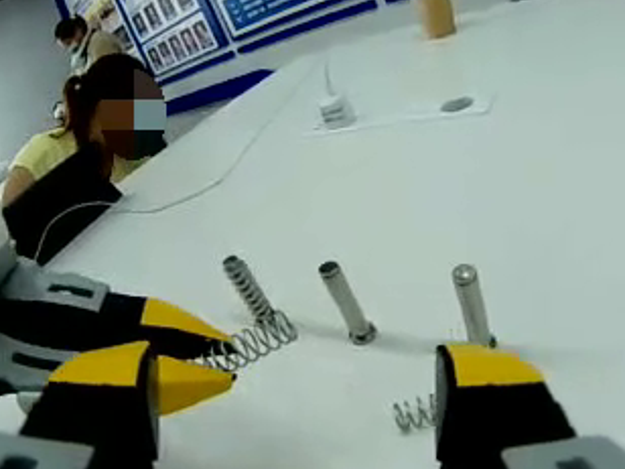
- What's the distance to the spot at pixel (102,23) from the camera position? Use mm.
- I'd say 3520 mm.
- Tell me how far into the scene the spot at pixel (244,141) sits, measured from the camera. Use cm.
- Depth: 71.3 cm.
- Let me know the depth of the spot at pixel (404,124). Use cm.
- 49.3 cm.
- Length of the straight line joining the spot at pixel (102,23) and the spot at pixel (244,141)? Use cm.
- Somewhere around 393.1 cm.
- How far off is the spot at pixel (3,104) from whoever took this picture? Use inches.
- Approximately 140.2 in.
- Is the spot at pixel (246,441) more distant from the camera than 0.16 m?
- yes
